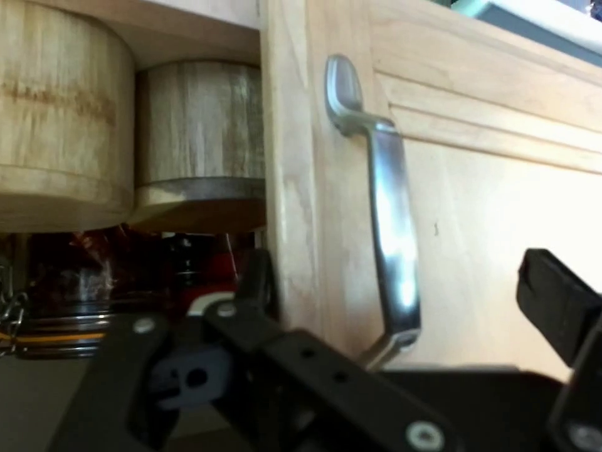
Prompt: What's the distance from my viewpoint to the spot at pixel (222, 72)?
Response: 21.0 centimetres

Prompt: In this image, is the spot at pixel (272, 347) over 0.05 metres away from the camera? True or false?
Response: true

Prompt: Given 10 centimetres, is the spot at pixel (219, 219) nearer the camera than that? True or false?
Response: false

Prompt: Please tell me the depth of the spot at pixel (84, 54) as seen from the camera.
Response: 17.2 centimetres

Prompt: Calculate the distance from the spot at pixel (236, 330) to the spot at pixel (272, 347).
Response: 1.7 centimetres

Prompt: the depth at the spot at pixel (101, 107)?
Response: 17.6 centimetres

